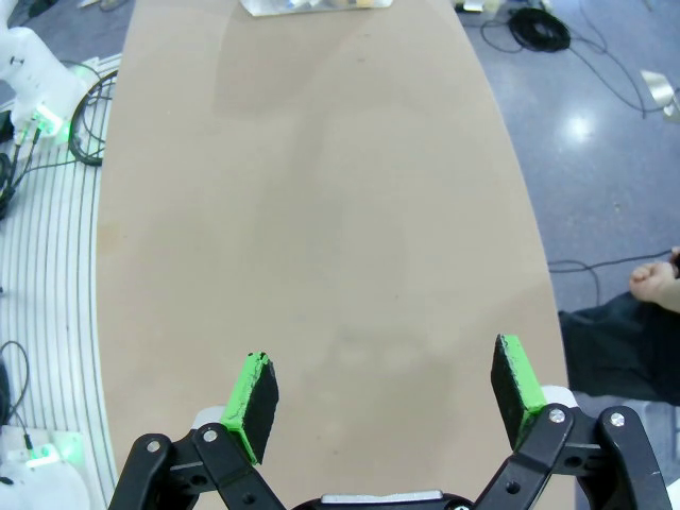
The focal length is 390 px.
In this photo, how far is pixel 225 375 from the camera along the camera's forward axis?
371mm
